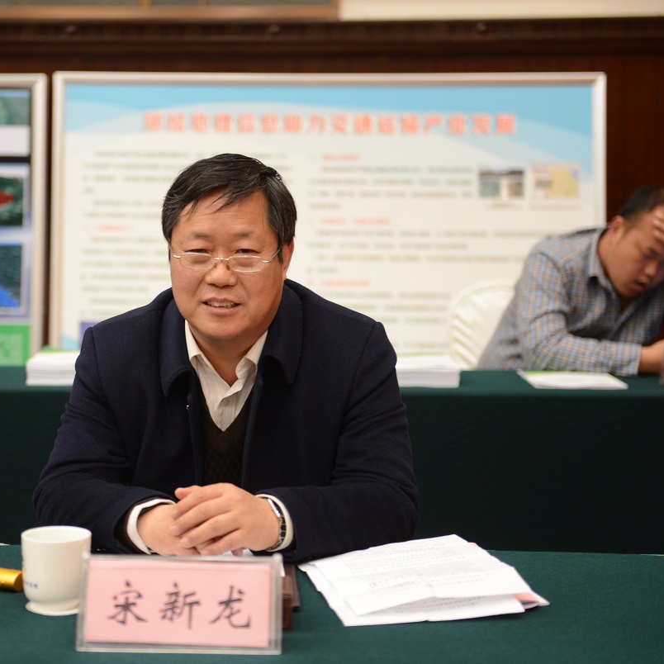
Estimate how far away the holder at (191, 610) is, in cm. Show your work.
Edge pixels: (82, 603), (281, 605)
Physical span ≈ 20.1 cm
Apparent span = √((281 - 82)² + (605 - 603)²) = 199 px
Focal length ≈ 1660 px
Depth = focal length × physical span / apparent span = 1660 × 20.1 / 199 = 167.7 cm
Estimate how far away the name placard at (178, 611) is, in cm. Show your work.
Edge pixels: (81, 604), (282, 604)
Physical span ≈ 20.2 cm
Apparent span = 282 - 81 = 201 px
Depth = focal length × physical span / apparent span = 1660 × 20.2 / 201 = 166.8 cm
